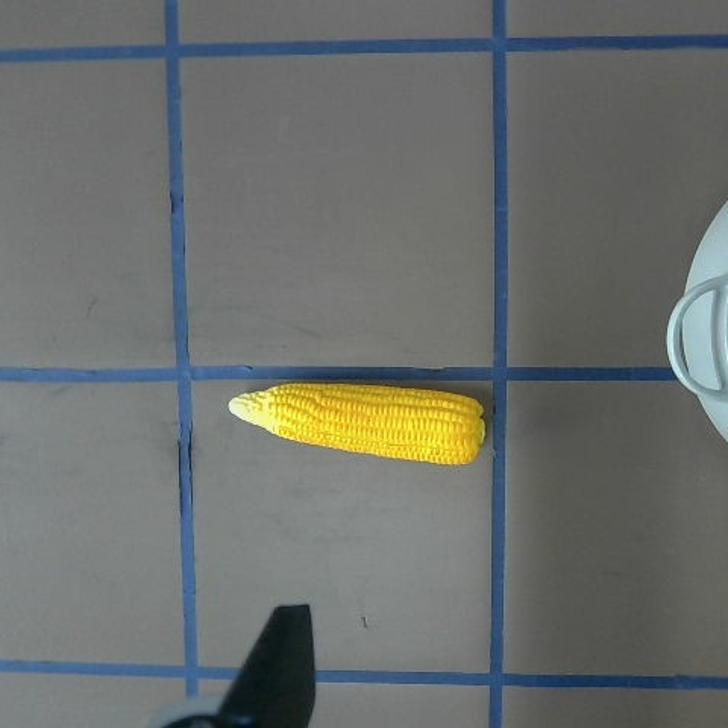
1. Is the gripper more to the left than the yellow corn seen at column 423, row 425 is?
No
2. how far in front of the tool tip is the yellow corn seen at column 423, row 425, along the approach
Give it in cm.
32.4
